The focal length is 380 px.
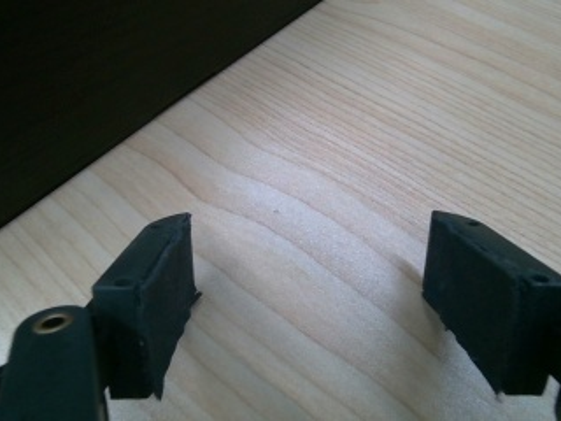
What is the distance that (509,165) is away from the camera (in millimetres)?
127

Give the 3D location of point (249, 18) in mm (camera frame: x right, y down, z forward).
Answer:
(-12, -73, 144)

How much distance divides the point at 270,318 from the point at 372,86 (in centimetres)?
9.6

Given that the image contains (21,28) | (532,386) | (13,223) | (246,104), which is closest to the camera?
(532,386)

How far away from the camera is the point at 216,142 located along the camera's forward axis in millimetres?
131

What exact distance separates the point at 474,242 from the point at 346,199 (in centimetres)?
5.1

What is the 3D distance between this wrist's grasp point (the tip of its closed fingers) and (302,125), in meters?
0.043

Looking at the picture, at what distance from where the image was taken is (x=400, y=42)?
0.159 m

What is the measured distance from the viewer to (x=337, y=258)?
110 mm

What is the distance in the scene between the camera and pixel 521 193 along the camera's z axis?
12.2cm

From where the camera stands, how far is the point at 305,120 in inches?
5.38

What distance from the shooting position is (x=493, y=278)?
0.066m

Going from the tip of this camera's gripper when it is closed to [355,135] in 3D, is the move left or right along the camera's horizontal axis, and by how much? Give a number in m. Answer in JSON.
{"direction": "right", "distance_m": 0.018}

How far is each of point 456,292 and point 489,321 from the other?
1.1 centimetres

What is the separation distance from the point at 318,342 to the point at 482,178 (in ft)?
0.252

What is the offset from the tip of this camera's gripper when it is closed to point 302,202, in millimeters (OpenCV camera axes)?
(-1, -9, 7)

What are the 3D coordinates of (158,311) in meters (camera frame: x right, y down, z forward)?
(-0.021, 0.017, 0.066)

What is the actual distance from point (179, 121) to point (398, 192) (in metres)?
0.079

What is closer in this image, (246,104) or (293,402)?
(293,402)

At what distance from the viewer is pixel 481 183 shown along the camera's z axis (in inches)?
4.86

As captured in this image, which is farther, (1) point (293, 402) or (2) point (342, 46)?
(2) point (342, 46)

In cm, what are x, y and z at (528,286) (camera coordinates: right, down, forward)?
(3.9, 1.2, 6.0)

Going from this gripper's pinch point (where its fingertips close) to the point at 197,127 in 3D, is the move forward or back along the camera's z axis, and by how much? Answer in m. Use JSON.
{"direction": "forward", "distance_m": 0.022}

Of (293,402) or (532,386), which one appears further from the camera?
(293,402)

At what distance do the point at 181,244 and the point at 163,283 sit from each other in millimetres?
12

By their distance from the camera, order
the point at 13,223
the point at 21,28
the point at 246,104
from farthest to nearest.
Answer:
the point at 246,104 > the point at 13,223 > the point at 21,28

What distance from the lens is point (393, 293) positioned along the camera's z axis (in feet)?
0.343
